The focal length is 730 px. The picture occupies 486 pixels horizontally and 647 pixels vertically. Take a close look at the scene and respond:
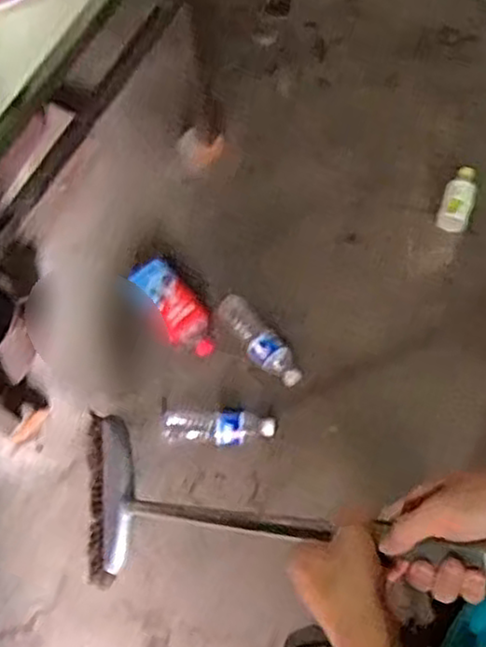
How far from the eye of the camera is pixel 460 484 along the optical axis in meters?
0.432

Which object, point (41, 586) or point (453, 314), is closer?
point (41, 586)

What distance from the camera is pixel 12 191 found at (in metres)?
1.508

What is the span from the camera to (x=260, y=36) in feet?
5.523

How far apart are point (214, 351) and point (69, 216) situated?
40.7 cm

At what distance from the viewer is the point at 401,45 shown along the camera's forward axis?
1666 mm

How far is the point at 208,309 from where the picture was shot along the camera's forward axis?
4.776ft

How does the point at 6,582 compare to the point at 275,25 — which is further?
the point at 275,25

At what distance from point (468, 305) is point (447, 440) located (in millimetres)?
300

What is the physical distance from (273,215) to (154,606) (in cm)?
84.7

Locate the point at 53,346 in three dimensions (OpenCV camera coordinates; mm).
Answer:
(-383, 50, 1503)

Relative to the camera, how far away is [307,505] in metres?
1.375

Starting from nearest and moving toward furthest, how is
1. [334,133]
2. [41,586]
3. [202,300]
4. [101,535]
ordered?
[101,535]
[41,586]
[202,300]
[334,133]

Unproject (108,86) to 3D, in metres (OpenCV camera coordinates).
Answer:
(-0.270, -0.474, 1.557)

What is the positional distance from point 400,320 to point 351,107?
1.564 feet

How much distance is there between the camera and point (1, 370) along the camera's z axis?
139.3 centimetres

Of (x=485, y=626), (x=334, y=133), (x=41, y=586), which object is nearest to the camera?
(x=485, y=626)

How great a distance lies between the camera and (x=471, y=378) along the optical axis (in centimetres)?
159.0

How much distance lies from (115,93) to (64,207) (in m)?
0.255

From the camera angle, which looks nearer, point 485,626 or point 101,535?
point 485,626

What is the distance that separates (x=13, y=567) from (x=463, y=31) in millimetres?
1453

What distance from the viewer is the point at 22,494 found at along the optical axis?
1367 mm

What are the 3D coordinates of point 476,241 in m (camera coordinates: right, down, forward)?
(0.503, -0.172, 1.587)
